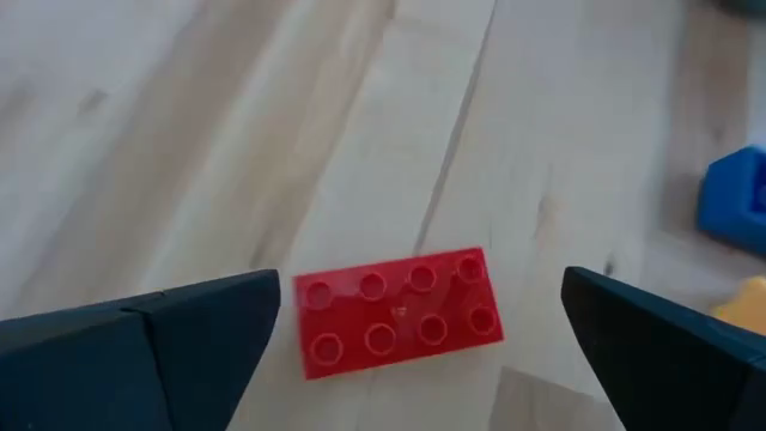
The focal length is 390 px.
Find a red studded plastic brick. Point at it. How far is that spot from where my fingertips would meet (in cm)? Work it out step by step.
Where the fingertips would meet: at (422, 286), depth ≈ 11.0 cm
Red studded plastic brick: at (391, 311), depth ≈ 12.1 cm
Ahead = object depth - fingertip depth = 12.1 - 11.0 = 1.1 cm
Right of the fingertips ≈ -0.9 cm
Down from the fingertips ≈ 1.0 cm
Distance = sqrt(ahead^2 + right^2 + down^2) = sqrt(1.1^2 + (-0.9)^2 + 1.0^2) = 1.7 cm
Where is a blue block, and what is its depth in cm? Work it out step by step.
Pixel: (733, 193)
Edges: (731, 155), (731, 242)
Span in the image = 242 - 155 = 87 px
Physical span ≈ 3.5 cm
Distance from the camera = focal length * physical span / span in the image = 390 * 3.5 / 87 = 15.7 cm
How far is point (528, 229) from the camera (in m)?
0.154
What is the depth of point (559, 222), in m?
0.157
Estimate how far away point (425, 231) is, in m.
0.149
